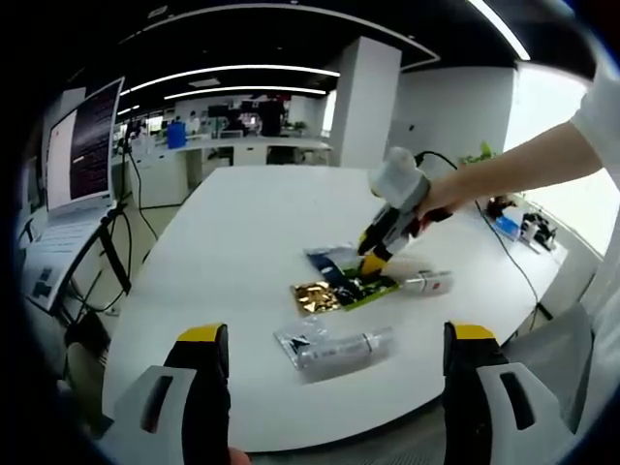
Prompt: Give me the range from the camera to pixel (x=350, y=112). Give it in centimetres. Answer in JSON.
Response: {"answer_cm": 238.2}

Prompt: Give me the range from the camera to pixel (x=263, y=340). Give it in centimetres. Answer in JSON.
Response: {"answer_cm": 22.7}

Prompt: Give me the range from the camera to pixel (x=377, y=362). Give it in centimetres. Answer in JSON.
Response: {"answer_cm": 21.8}

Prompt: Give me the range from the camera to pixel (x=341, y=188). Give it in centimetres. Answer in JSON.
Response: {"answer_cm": 81.2}

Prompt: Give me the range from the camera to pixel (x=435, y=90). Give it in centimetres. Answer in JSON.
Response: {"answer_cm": 219.0}

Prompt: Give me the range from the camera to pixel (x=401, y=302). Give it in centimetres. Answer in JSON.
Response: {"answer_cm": 31.5}

